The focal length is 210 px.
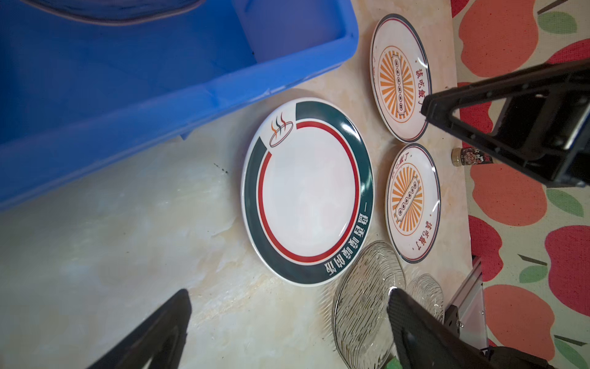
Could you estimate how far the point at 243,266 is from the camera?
0.619ft

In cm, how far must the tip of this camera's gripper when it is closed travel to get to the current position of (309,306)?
16.2

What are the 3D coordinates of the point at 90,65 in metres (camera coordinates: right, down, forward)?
(-0.124, -0.067, 0.127)

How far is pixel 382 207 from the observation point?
1.035ft

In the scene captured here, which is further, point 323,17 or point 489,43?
point 489,43

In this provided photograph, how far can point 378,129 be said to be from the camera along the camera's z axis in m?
0.312

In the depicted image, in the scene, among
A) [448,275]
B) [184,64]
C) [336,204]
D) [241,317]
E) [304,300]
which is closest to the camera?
[184,64]

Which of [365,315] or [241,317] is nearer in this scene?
[241,317]

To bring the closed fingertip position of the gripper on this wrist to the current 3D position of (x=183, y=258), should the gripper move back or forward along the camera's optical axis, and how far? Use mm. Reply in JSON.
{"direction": "forward", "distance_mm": 66}

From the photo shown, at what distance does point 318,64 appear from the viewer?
0.112m

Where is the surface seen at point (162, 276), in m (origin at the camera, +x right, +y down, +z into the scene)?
(-0.095, 0.066, 0.152)

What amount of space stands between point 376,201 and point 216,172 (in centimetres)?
23.5

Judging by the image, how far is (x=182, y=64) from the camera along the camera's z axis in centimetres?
15.7

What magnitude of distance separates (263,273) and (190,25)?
8.17 inches

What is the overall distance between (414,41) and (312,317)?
1.387ft

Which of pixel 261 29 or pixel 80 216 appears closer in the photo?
pixel 80 216

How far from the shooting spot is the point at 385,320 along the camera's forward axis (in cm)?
31.0

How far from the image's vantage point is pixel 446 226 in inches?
17.55

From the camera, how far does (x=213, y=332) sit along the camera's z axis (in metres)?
0.172

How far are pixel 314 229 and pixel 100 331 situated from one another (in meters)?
0.185

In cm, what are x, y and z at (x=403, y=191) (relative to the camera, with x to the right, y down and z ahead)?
(18.6, 1.7, 33.9)

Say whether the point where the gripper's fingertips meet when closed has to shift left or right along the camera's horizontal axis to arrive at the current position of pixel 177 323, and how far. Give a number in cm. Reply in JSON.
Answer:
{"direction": "left", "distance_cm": 4.5}

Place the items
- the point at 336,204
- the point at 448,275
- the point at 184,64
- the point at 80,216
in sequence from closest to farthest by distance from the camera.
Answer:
the point at 80,216, the point at 184,64, the point at 336,204, the point at 448,275

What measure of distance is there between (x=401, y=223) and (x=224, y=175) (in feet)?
0.960

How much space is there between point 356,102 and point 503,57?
473 mm

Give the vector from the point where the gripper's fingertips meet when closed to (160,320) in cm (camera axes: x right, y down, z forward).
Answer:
(-4.6, -0.4, -2.1)

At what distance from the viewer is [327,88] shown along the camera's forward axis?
254 millimetres
